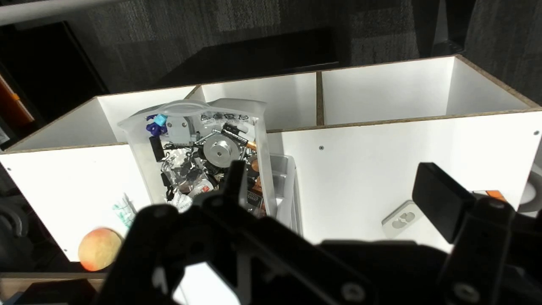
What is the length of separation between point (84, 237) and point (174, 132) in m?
0.418

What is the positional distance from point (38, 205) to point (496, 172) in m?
0.841

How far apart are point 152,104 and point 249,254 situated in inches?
31.73

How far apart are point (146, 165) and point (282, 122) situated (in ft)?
1.542

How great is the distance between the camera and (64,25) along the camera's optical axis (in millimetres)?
1240

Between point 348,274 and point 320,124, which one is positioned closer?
point 348,274

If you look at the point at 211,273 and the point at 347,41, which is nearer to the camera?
the point at 211,273

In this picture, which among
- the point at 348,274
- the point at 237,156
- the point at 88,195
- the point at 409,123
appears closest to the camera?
the point at 348,274

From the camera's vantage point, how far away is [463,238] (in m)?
0.089

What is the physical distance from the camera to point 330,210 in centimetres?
55.2

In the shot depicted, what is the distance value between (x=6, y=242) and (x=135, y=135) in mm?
1216

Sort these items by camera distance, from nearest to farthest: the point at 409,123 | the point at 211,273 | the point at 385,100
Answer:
the point at 211,273 → the point at 409,123 → the point at 385,100

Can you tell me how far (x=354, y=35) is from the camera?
113.1 centimetres

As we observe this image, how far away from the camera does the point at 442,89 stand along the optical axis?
70.9 cm

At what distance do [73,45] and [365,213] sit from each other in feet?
4.343

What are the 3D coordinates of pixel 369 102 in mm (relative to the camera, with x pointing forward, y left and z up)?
(741, -230, 124)

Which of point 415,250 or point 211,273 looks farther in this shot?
point 211,273

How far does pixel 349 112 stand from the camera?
29.96 inches

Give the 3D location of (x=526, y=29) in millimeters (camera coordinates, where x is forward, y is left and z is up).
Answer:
(1049, -856, 419)

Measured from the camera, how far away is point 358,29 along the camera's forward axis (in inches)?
44.06

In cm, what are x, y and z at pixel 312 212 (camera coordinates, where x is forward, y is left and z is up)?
(55.9, -7.2, -10.5)

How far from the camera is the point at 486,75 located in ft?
1.845

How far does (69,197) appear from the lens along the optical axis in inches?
24.26
